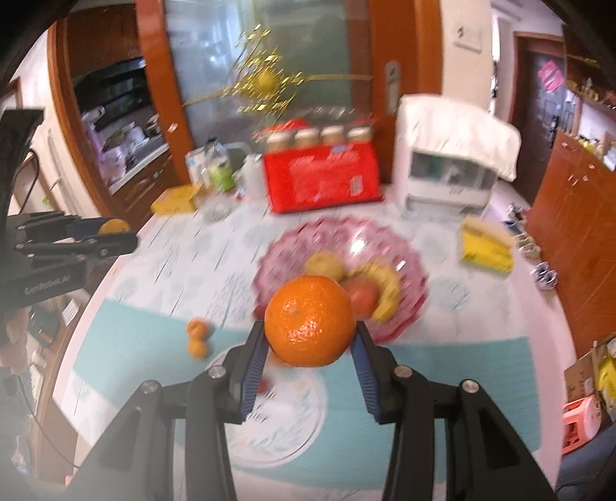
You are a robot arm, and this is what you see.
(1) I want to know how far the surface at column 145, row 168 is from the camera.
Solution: Close to 1.282 meters.
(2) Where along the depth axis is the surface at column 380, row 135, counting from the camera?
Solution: 0.575 meters, roughly.
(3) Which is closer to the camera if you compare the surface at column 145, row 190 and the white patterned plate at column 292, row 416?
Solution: The white patterned plate at column 292, row 416 is closer to the camera.
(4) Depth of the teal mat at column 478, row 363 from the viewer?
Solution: Roughly 0.291 meters from the viewpoint.
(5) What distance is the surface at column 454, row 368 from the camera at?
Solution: Roughly 0.296 meters.
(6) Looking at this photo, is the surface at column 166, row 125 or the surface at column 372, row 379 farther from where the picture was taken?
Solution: Farther: the surface at column 166, row 125
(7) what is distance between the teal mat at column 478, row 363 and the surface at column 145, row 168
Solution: My estimate is 1.954 meters.
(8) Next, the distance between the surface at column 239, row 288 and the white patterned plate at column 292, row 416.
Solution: Approximately 0.260 meters.
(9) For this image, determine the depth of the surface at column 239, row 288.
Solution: I'd say 0.447 meters.
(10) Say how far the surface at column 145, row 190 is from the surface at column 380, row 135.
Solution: About 1.571 meters, straight-line.
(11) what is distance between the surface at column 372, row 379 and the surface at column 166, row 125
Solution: About 0.925 meters apart.
